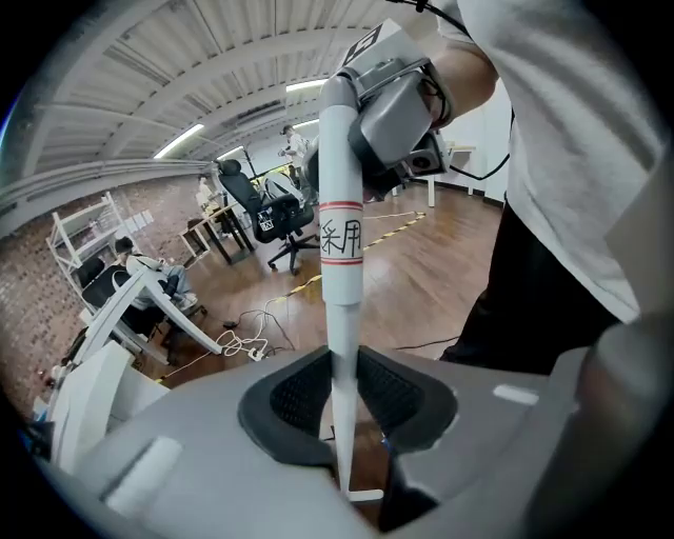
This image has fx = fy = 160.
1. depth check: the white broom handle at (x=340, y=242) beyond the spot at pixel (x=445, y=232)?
no
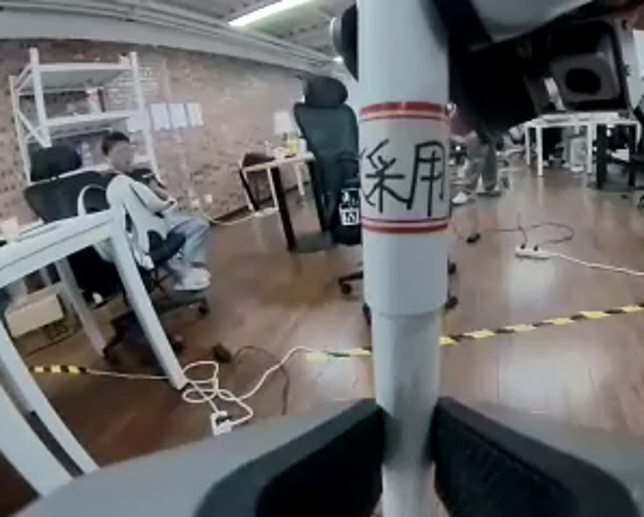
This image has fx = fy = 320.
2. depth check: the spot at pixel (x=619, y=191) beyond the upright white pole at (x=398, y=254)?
yes
